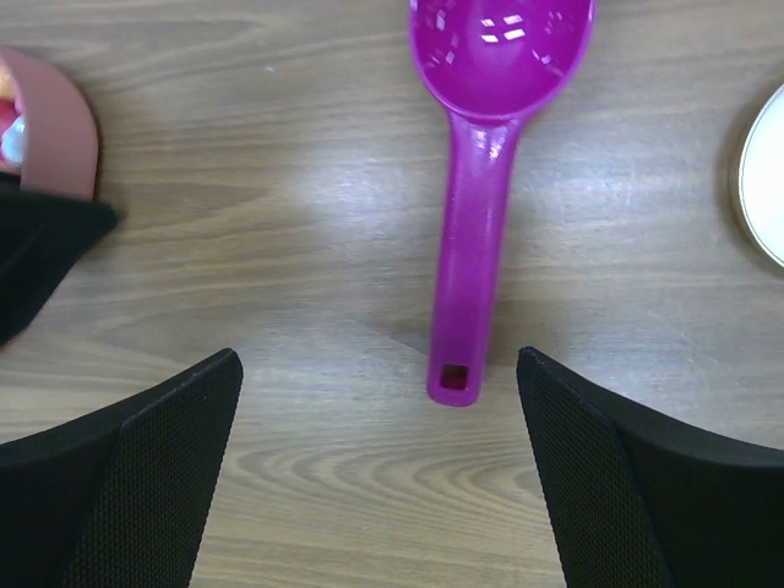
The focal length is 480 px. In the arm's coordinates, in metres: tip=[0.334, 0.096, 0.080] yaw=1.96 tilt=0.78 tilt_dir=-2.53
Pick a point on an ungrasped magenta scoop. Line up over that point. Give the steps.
Ungrasped magenta scoop: at (472, 245)
Spot straight below the gripper: (415, 323)
Offset right in the image ≈ 0.027 m
Offset up in the image ≈ 0.035 m
Image right, in the arm's axes = (cos(yaw), sin(yaw)) = (cos(1.96), sin(1.96)) = (-0.379, 0.925)
Image up, in the arm's axes = (-sin(yaw), cos(yaw)) = (-0.925, -0.379)
Move = offset right × image right + offset up × image up = 0.027 × (-0.379, 0.925) + 0.035 × (-0.925, -0.379) = (-0.043, 0.012) m
New position = tip + move = (0.334, 0.096) + (-0.043, 0.012) = (0.291, 0.108) m
Distance to move = √((-0.043)² + 0.012²) = 0.045 m
Lined up before moving (within 0.02 m)? 0.045 ≥ 0.02, so no
